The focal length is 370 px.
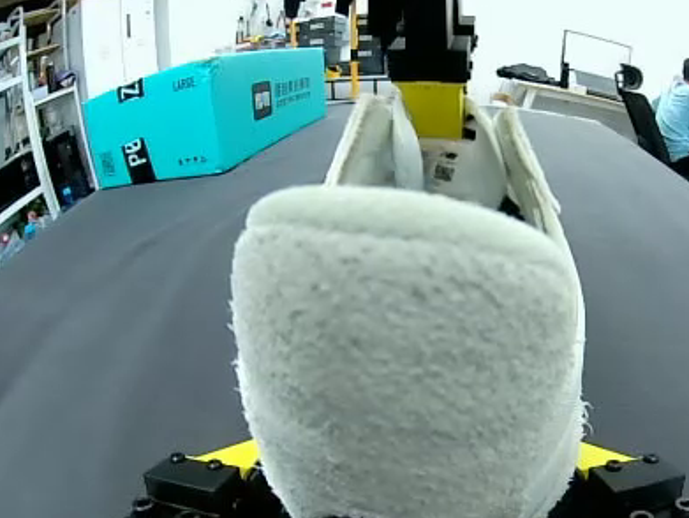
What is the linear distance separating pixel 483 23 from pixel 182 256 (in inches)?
122.71

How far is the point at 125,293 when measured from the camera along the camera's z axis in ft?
0.81

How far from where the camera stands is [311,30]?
8.317 feet

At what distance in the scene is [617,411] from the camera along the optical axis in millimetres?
122

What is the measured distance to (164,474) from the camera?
67mm

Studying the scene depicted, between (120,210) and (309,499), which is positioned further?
(120,210)

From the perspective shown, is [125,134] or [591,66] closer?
[125,134]

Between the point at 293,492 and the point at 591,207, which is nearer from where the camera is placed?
the point at 293,492

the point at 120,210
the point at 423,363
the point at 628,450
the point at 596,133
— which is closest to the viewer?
the point at 423,363

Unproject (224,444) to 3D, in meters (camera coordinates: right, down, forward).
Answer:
(-0.054, 0.076, 0.138)

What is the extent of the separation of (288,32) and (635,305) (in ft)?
10.47

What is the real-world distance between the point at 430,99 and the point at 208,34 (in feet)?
12.59

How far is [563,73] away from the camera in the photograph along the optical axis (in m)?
2.20

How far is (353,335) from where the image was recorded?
5.2cm

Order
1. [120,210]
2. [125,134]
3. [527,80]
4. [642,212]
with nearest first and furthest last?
[642,212] < [120,210] < [125,134] < [527,80]

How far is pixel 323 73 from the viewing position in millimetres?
725

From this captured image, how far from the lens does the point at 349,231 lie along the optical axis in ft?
0.17

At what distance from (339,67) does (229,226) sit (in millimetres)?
2736

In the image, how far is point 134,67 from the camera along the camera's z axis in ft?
8.73

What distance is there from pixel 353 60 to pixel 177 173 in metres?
2.09

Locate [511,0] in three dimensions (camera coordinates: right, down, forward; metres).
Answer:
(1.193, -2.142, 2.251)

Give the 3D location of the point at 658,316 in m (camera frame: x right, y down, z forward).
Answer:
(0.192, 0.031, 0.168)

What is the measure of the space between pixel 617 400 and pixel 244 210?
1.082 ft
